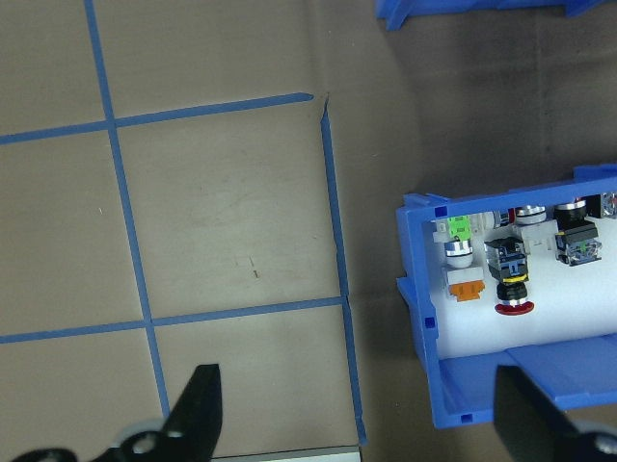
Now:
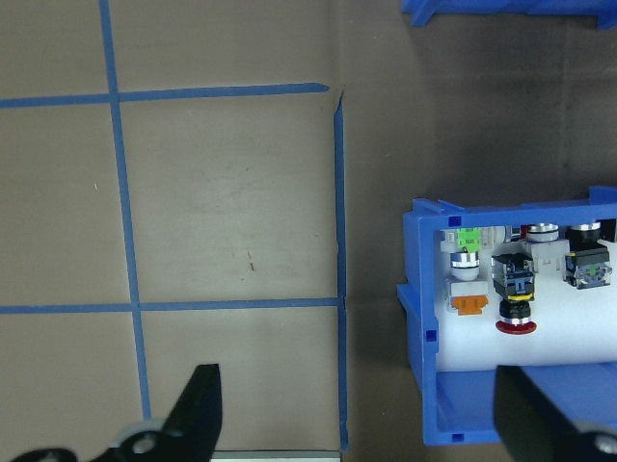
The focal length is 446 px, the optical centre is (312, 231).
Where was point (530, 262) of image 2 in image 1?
[521, 244]
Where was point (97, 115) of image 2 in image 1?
[97, 143]
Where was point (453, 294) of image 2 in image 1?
[450, 282]
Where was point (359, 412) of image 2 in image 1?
[372, 405]
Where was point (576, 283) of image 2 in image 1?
[568, 260]
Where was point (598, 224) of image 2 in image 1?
[583, 202]
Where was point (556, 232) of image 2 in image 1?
[544, 213]
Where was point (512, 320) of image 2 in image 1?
[510, 302]
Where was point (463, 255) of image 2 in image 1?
[456, 244]
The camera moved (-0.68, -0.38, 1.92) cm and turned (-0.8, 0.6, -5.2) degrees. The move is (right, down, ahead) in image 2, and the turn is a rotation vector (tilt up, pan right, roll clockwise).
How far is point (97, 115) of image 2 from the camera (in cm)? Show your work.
Same point in image 1: (97, 143)
Lens distortion: small
Corrected for the turn = (97, 143) rotated by (0.8, -0.6, 5.2) degrees = (100, 117)
Disparity in x = 100 − 97 = 3 px, too small to triangulate
Depth by eye ≈ 48.0 cm
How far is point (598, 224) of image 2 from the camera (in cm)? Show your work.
Same point in image 1: (583, 202)
Lens distortion: small
Corrected for the turn = (583, 202) rotated by (0.8, -0.6, 5.2) degrees = (579, 220)
Disparity in x = 579 − 598 = -19 px
Pixels from centre = 579 − 312 = 267 px
Depth = (focal length × move right − pixels from centre × move ahead) ÷ disparity = (446 × (-0.68) − 267 × 1.92) ÷ (-19) = (-303.28 − 512.64) ÷ (-19) = -815.92 ÷ (-19) = 42.9 cm
